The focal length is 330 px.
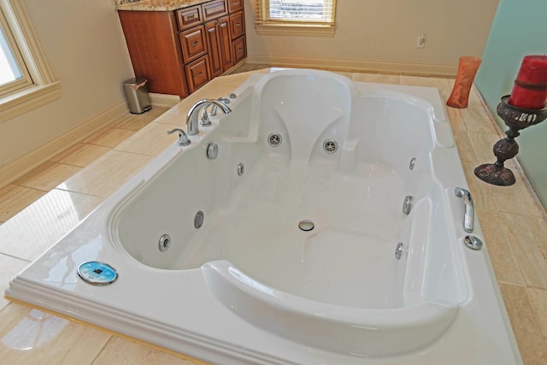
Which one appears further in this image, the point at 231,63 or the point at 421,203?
the point at 231,63

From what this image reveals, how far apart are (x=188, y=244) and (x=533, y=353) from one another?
125 centimetres

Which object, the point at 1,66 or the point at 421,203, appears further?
the point at 1,66

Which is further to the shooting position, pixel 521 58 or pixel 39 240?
pixel 521 58

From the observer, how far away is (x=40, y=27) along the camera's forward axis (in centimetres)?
233

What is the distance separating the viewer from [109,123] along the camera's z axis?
3.03 meters

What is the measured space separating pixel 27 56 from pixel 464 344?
2.92m

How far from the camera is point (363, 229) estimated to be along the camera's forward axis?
5.47 ft

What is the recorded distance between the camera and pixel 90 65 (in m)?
2.78

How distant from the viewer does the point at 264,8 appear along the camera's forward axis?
160 inches

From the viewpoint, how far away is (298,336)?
73 centimetres

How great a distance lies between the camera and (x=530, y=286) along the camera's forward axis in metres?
0.87

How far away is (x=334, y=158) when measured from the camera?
2096mm

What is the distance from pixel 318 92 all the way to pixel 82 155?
1858mm

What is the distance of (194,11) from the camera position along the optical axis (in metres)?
3.09

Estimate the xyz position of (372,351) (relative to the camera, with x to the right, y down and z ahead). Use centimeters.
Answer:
(21, 36, 70)

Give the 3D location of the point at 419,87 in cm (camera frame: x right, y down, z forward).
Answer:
(88, -57, 202)

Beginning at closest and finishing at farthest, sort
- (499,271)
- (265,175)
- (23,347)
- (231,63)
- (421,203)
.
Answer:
(23,347)
(499,271)
(421,203)
(265,175)
(231,63)

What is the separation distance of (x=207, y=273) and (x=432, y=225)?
0.81 meters

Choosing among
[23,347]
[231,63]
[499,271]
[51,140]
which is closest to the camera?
[23,347]

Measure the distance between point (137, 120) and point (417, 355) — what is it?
3019 mm

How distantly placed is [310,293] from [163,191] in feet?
2.35

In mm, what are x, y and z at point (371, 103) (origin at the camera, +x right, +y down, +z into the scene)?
(573, -466, 1957)
